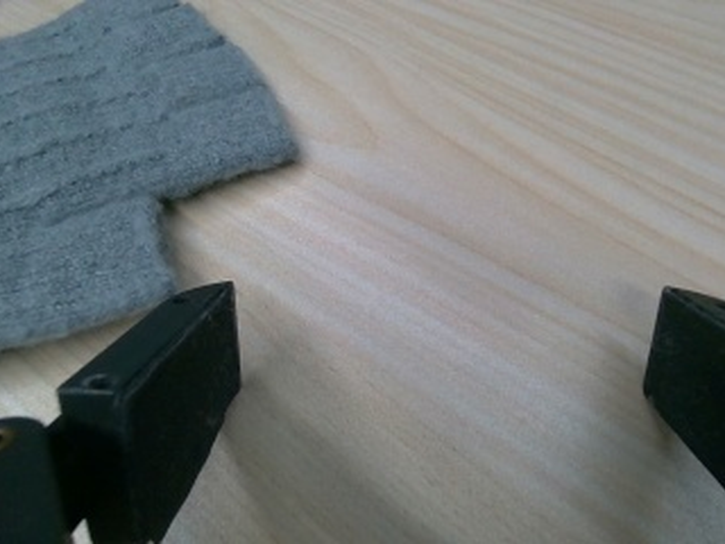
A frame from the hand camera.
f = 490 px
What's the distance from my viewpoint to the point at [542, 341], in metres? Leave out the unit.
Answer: 0.104
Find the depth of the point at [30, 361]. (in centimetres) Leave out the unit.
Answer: 10.9
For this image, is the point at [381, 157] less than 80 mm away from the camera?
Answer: No
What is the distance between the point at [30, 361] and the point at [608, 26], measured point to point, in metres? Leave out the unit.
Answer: 0.183
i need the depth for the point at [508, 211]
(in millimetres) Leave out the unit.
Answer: 120
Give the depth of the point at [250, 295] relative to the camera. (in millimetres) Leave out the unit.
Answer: 113
